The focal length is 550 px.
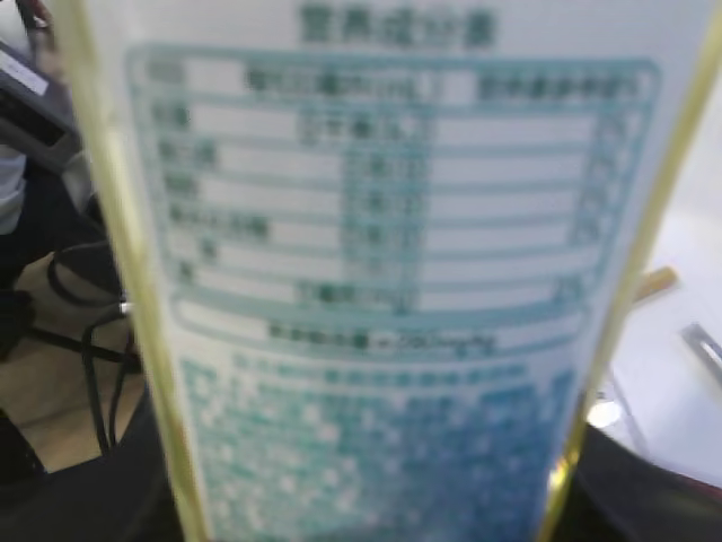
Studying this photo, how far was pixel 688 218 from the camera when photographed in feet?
1.484

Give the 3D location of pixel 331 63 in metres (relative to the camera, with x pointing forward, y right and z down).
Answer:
(0.035, -0.002, -0.012)

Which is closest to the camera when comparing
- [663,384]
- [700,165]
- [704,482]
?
[704,482]

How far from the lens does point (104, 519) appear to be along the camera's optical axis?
0.207 ft

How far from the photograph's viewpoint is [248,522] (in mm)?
61

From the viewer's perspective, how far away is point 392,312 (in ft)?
0.147

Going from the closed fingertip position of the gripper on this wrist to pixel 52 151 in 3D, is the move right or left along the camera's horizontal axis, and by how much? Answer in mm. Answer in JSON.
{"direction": "left", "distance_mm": 235}

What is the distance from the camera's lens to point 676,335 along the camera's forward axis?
393mm

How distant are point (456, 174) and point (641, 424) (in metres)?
0.386

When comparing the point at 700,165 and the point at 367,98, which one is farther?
the point at 700,165

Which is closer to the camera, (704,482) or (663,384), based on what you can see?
(704,482)

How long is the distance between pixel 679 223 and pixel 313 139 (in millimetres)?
490

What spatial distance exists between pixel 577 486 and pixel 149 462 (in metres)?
0.057

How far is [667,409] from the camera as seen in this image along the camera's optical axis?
0.363m

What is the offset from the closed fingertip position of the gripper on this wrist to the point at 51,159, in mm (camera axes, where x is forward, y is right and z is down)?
(304, -237, -94)

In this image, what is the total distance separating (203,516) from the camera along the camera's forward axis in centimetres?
6.5

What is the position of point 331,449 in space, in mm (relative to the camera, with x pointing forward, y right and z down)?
(53, -3, 19)

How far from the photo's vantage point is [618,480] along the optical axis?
0.072m

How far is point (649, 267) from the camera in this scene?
435 mm

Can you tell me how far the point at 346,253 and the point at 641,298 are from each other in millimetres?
434

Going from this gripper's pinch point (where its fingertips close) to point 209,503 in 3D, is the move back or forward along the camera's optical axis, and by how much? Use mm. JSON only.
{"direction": "back", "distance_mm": 58}

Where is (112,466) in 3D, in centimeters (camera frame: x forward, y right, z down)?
(7.6, -3.4, 3.0)

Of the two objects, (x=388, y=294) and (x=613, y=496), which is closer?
(x=388, y=294)

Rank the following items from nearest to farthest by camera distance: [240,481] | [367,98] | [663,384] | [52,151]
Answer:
1. [367,98]
2. [240,481]
3. [663,384]
4. [52,151]

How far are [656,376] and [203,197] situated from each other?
1.344ft

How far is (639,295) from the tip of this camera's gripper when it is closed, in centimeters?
36.2
